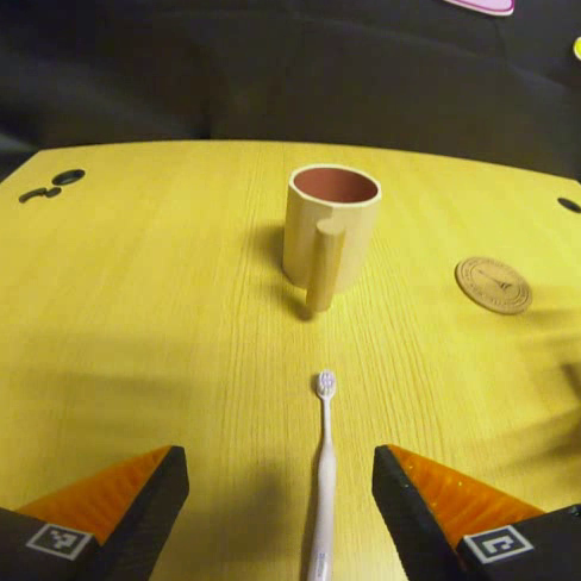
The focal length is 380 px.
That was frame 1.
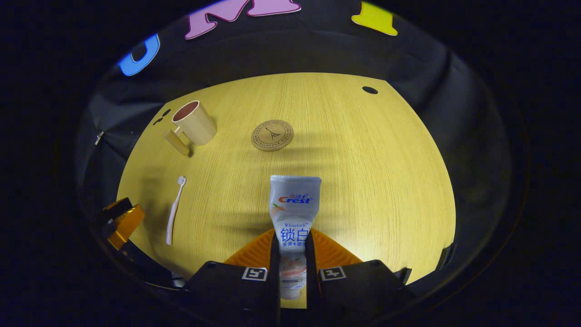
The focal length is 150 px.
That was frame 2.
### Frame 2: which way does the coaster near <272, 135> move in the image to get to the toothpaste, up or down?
down

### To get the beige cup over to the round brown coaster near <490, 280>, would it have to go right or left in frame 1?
right

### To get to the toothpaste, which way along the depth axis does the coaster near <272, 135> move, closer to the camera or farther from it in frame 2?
closer

